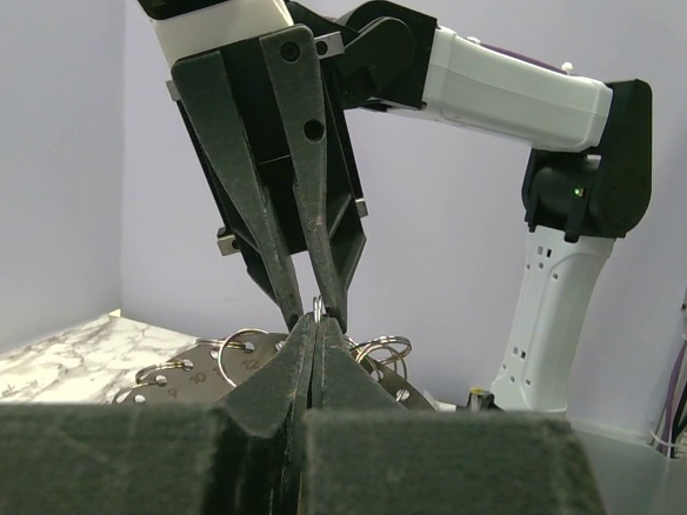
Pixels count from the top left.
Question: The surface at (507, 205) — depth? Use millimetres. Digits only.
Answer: 743

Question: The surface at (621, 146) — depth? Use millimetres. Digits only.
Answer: 375

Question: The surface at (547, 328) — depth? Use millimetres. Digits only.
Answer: 435

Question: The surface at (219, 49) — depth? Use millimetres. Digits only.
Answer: 184

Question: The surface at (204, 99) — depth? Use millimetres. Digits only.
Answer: 183

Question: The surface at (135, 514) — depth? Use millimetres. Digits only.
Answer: 29

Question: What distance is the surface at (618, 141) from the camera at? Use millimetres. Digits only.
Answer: 374

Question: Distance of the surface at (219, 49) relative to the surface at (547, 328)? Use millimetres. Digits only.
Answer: 380

